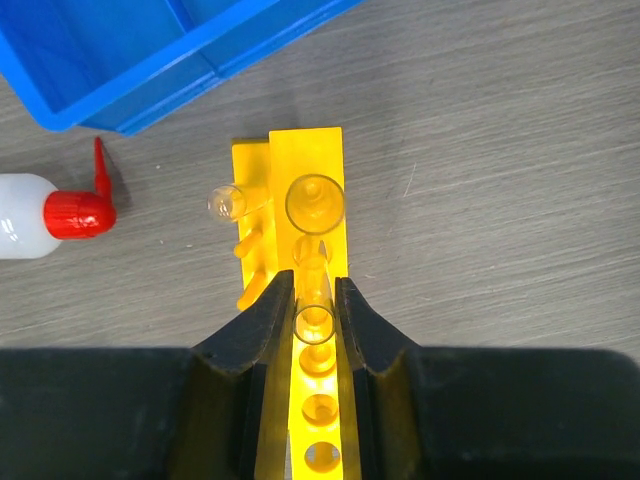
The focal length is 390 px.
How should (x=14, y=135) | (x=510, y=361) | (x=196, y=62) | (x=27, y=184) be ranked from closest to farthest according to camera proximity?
(x=510, y=361) → (x=196, y=62) → (x=27, y=184) → (x=14, y=135)

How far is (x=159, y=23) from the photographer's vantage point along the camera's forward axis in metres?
0.276

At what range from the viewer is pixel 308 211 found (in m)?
0.152

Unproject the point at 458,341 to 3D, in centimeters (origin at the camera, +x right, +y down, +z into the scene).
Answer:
(11.3, 8.4, 32.2)

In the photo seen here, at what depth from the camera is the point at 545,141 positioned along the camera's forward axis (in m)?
0.297

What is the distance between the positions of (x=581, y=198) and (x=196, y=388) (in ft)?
1.136

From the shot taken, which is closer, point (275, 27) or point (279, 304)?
point (279, 304)

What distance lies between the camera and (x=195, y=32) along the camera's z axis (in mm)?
201

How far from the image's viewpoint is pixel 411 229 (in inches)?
12.06

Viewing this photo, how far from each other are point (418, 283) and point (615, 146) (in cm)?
18.4

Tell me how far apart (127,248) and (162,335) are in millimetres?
76

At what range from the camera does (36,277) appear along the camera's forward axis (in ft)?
1.010

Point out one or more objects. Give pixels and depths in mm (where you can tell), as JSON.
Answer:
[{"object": "red-capped bottle", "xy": [60, 213], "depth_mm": 256}, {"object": "yellow holed rack", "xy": [305, 160], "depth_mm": 186}, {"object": "clear glass tube", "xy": [315, 322]}, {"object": "blue divided bin", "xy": [140, 100], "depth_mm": 244}]

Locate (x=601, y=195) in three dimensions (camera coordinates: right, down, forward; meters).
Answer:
(0.220, -0.035, 0.304)

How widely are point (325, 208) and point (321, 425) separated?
9.0cm

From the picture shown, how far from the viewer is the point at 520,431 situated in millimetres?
30

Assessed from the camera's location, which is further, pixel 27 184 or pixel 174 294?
pixel 174 294

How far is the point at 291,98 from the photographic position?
28.9 cm
